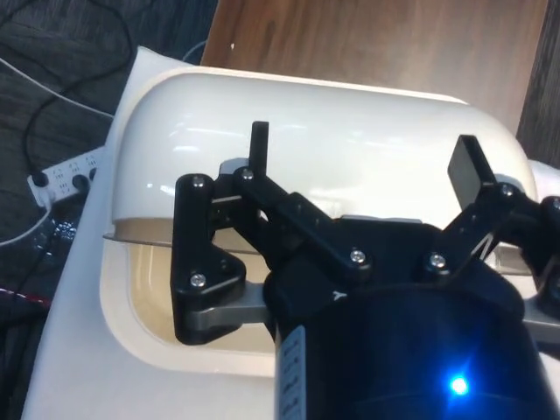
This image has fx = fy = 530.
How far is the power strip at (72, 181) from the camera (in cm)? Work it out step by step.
Actual span ~ 8.9 cm
Endpoints: (64, 162), (77, 193)
Apparent span = sqrt((77 - 64)**2 + (193 - 162)**2) = 34 px
Distance from the camera = focal length * actual span / apparent span = 530 * 8.9 / 34 = 138.7 cm
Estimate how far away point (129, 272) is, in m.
0.446
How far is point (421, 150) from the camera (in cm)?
39.0
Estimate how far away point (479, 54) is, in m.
0.665
